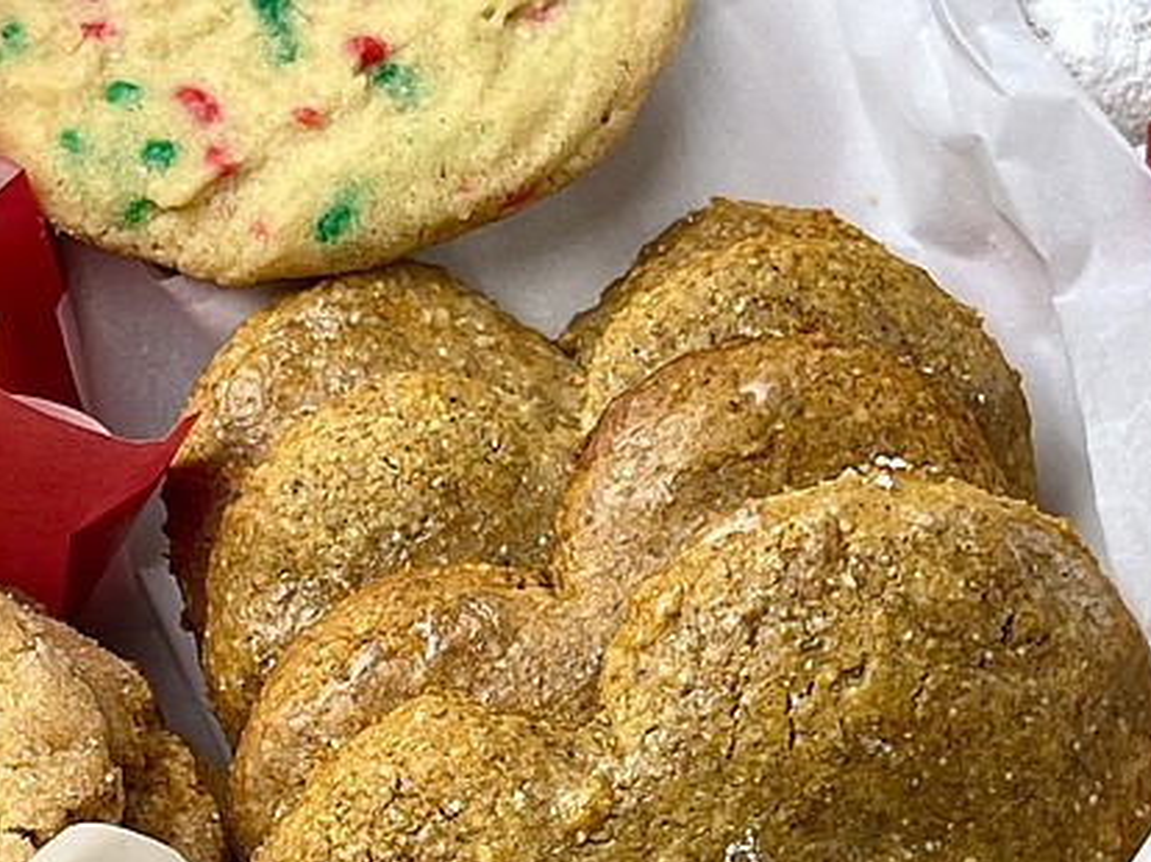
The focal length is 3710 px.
Input: What is the distance between the camera and the stack of cookies located at x=635, y=635? Say it as you would aloud.
Output: Twenty-eight centimetres
